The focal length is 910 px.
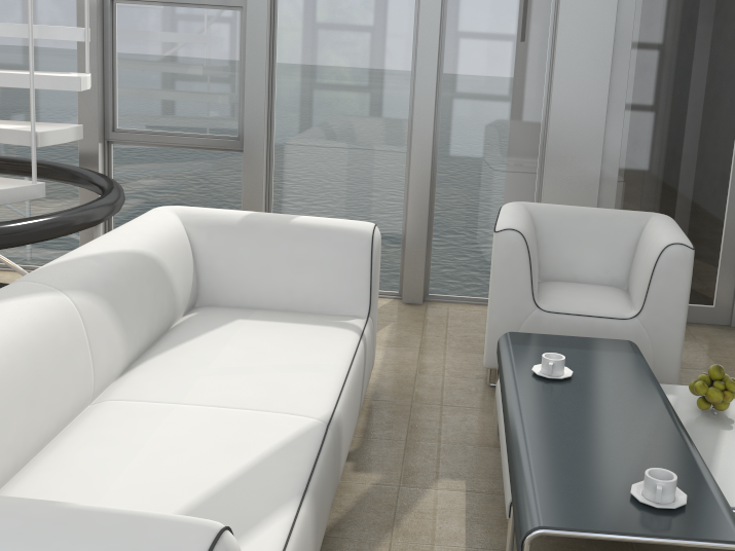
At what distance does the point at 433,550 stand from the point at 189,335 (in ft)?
3.73

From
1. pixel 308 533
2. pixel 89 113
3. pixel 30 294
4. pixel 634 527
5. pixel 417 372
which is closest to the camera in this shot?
pixel 634 527

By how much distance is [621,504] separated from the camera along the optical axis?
214cm

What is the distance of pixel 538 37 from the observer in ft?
15.7

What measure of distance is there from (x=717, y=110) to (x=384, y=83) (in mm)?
1783

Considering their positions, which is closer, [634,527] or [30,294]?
[634,527]

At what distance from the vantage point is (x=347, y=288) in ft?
11.7

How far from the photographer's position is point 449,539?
271cm

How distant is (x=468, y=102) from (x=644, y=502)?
3158 mm

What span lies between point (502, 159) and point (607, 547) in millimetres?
2695

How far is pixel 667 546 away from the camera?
2709 mm

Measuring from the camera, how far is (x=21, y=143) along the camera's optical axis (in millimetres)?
3613

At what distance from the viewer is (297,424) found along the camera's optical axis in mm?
2543

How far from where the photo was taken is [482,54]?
15.9 ft

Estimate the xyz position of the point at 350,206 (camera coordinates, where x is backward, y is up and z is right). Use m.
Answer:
(-5.13, 0.39, -0.10)

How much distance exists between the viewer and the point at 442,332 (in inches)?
182

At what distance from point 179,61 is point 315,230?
1.93 meters

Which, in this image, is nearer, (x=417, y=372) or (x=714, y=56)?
(x=417, y=372)

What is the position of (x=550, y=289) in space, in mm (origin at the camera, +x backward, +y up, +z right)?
(-4054, -62, 821)

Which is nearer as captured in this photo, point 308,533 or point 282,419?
point 308,533

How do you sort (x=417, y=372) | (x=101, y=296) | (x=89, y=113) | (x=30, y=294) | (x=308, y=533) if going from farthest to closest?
(x=89, y=113) > (x=417, y=372) > (x=101, y=296) > (x=30, y=294) > (x=308, y=533)

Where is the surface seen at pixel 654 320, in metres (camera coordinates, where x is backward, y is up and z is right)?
(-3.69, -0.18, 1.18)

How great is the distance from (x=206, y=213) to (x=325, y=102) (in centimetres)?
155
